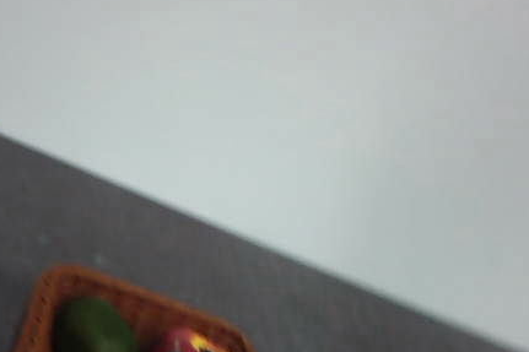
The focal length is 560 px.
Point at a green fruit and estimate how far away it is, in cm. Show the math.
Position in the image: (96, 346)
Opposite edges: (54, 345), (136, 345)
Span in pixels = 136 - 54 = 82 px
Physical span ≈ 6.3 cm
Depth = focal length · physical span / span in pixels = 560 · 6.3 / 82 = 43.0 cm
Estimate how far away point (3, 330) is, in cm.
45.5
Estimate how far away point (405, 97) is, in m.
0.732
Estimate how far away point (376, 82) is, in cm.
71.8
